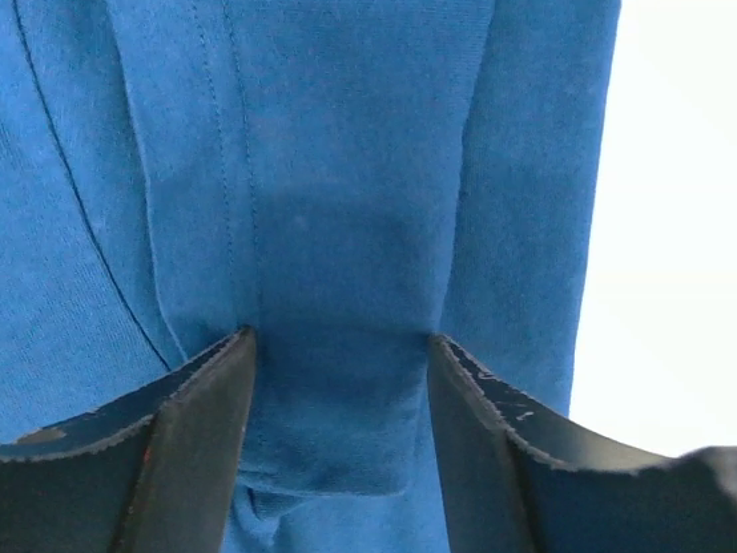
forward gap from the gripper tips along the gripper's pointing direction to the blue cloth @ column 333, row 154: 0.027 m
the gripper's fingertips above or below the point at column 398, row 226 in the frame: below
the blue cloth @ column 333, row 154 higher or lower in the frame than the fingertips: higher
